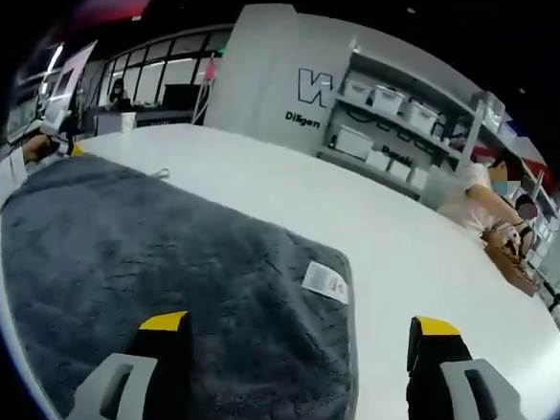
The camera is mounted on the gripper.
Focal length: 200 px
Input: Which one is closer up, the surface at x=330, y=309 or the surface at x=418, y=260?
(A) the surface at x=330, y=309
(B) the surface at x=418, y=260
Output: A
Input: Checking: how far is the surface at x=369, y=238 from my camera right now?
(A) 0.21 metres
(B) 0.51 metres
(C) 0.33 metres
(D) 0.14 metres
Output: C
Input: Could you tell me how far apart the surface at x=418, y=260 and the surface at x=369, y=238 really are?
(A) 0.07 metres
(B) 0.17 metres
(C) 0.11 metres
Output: C
